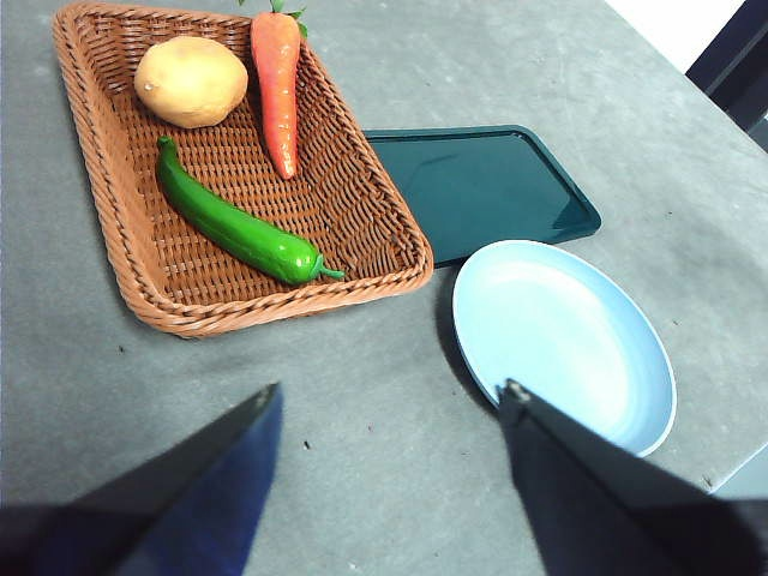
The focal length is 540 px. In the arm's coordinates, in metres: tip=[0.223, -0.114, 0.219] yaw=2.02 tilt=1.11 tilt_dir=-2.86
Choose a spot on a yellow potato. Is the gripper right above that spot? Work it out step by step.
Yellow potato: at (192, 82)
Spot straight below the gripper: below the picture
Error right in the picture: about -0.109 m
Error up in the picture: about 0.309 m
Picture right, in the arm's axes = (cos(yaw), sin(yaw)) = (cos(2.02), sin(2.02)) = (-0.434, 0.901)
Picture up, in the arm's axes = (-sin(yaw), cos(yaw)) = (-0.901, -0.434)
Move = error right * picture right + error up * picture up = -0.109 * (-0.434, 0.901) + 0.309 * (-0.901, -0.434) = (-0.231, -0.232) m
Goal = tip + move = (0.223, -0.114) + (-0.231, -0.232) = (-0.008, -0.346) m
Length of the move = sqrt((-0.231)^2 + (-0.232)^2) = 0.327 m
Lined up (within 0.02 m)? 0.327 >= 0.02, so no
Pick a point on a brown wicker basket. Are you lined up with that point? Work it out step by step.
Brown wicker basket: at (114, 234)
Spot straight below the gripper: below the picture
Error right in the picture: about -0.113 m
Error up in the picture: about 0.157 m
Picture right, in the arm's axes = (cos(yaw), sin(yaw)) = (cos(2.02), sin(2.02)) = (-0.434, 0.901)
Picture up, in the arm's axes = (-sin(yaw), cos(yaw)) = (-0.901, -0.434)
Move = error right * picture right + error up * picture up = -0.113 * (-0.434, 0.901) + 0.157 * (-0.901, -0.434) = (-0.092, -0.170) m
Goal = tip + move = (0.223, -0.114) + (-0.092, -0.170) = (0.131, -0.284) m
Length of the move = sqrt((-0.092)^2 + (-0.170)^2) = 0.193 m
Lined up (within 0.02 m)? 0.193 >= 0.02, so no
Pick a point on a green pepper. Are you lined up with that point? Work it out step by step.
Green pepper: at (240, 228)
Spot straight below the gripper: below the picture
Error right in the picture: about -0.053 m
Error up in the picture: about 0.205 m
Picture right, in the arm's axes = (cos(yaw), sin(yaw)) = (cos(2.02), sin(2.02)) = (-0.434, 0.901)
Picture up, in the arm's axes = (-sin(yaw), cos(yaw)) = (-0.901, -0.434)
Move = error right * picture right + error up * picture up = -0.053 * (-0.434, 0.901) + 0.205 * (-0.901, -0.434) = (-0.162, -0.137) m
Goal = tip + move = (0.223, -0.114) + (-0.162, -0.137) = (0.061, -0.251) m
Length of the move = sqrt((-0.162)^2 + (-0.137)^2) = 0.212 m
Lined up (within 0.02 m)? 0.212 >= 0.02, so no
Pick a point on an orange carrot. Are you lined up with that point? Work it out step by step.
Orange carrot: at (276, 90)
Spot straight below the gripper: below the picture
Error right in the picture: about -0.053 m
Error up in the picture: about 0.346 m
Picture right, in the arm's axes = (cos(yaw), sin(yaw)) = (cos(2.02), sin(2.02)) = (-0.434, 0.901)
Picture up, in the arm's axes = (-sin(yaw), cos(yaw)) = (-0.901, -0.434)
Move = error right * picture right + error up * picture up = -0.053 * (-0.434, 0.901) + 0.346 * (-0.901, -0.434) = (-0.289, -0.198) m
Goal = tip + move = (0.223, -0.114) + (-0.289, -0.198) = (-0.066, -0.312) m
Length of the move = sqrt((-0.289)^2 + (-0.198)^2) = 0.350 m
Lined up (within 0.02 m)? 0.350 >= 0.02, so no
